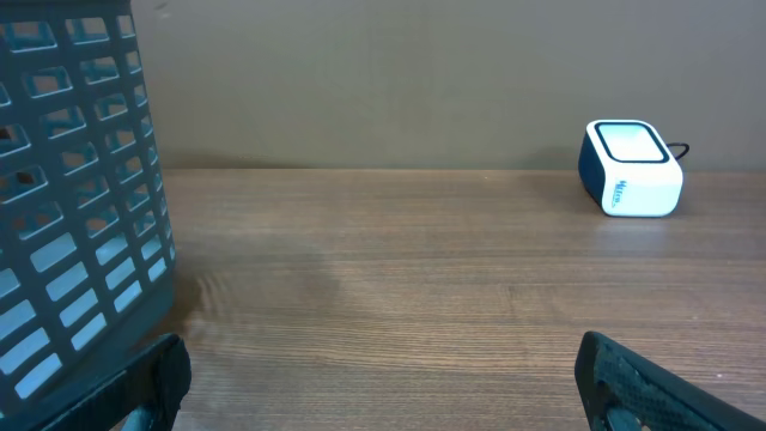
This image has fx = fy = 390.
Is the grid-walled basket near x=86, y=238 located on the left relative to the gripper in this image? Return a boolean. True
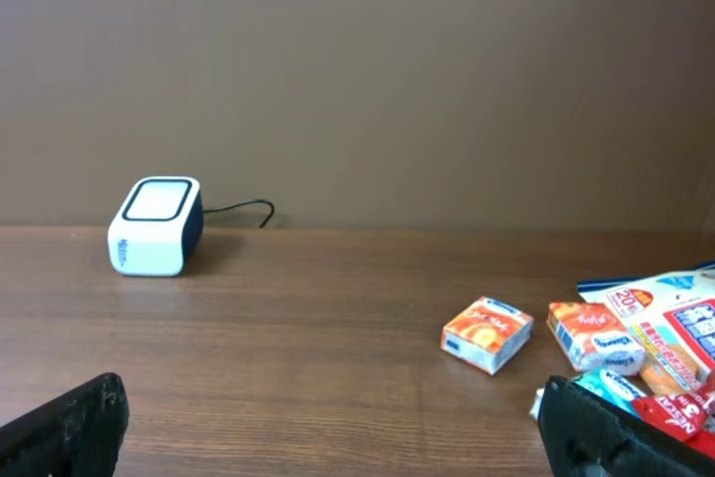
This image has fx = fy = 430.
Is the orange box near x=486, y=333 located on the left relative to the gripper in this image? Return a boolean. False
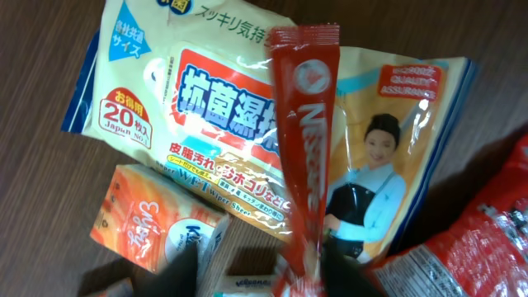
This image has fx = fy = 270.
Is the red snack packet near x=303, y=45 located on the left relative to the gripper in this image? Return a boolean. False
